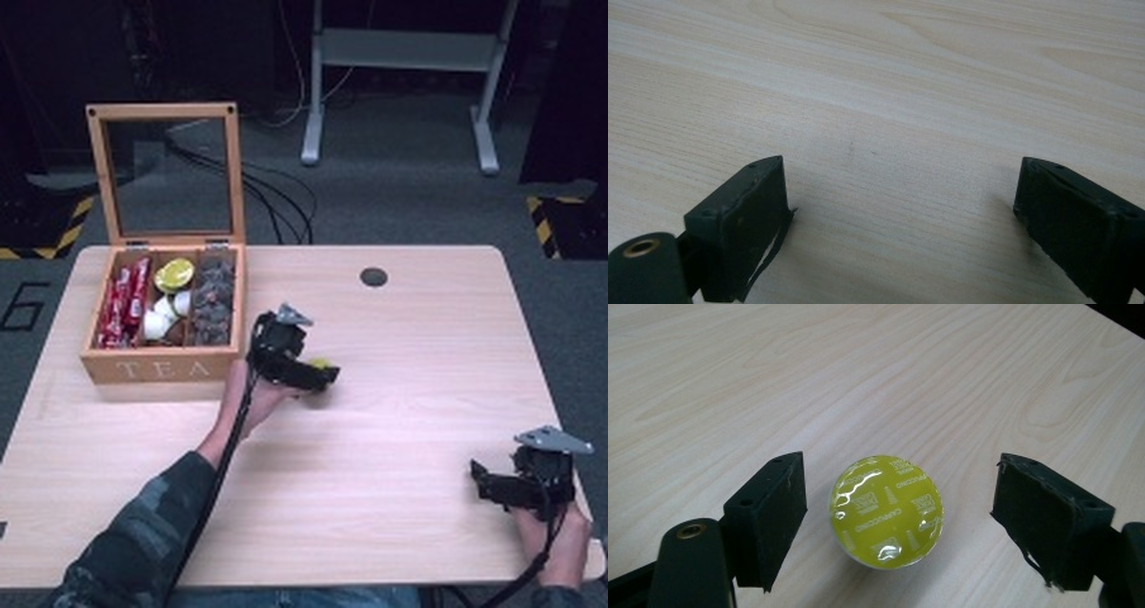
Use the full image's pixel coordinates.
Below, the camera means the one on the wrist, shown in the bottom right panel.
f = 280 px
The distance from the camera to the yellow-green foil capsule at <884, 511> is 4.7 inches.
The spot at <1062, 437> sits 8.3 inches from the camera.
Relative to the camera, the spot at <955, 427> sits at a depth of 7.7 inches.
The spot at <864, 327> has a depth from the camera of 9.2 inches.
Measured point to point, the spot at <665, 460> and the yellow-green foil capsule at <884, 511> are 5.2 inches apart.
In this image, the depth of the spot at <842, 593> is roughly 5.3 inches.
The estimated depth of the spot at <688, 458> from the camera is 6.2 inches.
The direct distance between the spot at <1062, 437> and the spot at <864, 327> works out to 7.2 inches.
